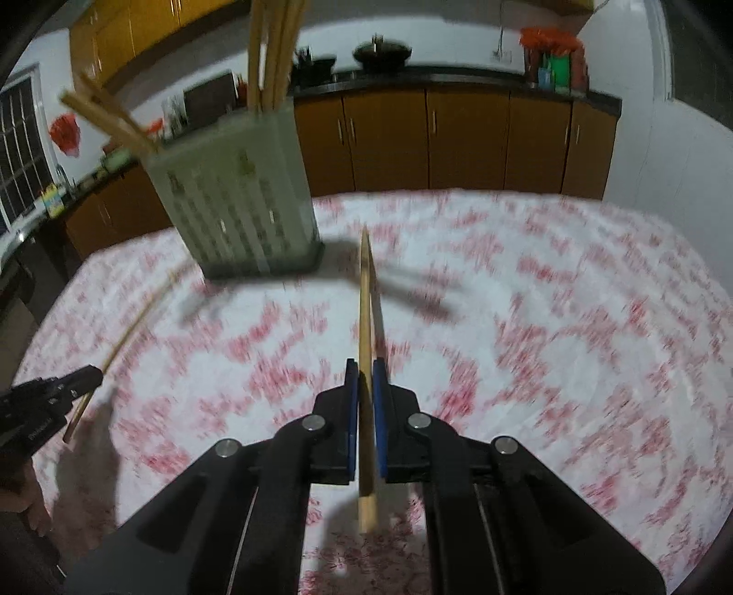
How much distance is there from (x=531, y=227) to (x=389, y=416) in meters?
0.290

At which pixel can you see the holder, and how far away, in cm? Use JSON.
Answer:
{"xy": [242, 206], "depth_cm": 20.1}

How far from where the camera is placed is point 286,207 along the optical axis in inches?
7.98

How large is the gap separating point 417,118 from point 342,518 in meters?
1.381

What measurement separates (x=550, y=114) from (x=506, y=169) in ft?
1.370

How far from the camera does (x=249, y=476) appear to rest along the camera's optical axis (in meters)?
0.061

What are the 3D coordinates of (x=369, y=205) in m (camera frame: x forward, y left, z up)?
(0.331, -0.007, 0.114)

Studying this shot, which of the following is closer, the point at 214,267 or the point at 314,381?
the point at 314,381

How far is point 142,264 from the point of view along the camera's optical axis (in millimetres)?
322

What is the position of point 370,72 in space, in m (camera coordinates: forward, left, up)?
(1.129, -0.031, 1.195)

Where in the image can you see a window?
[18, 151]

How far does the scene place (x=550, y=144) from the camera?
106.4cm

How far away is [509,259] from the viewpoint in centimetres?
23.7

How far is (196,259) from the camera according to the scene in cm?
24.8

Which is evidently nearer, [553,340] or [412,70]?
[553,340]

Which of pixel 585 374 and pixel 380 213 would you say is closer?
pixel 585 374

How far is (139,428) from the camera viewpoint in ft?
0.482

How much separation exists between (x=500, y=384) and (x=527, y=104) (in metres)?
1.455

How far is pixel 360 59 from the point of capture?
1.073 m
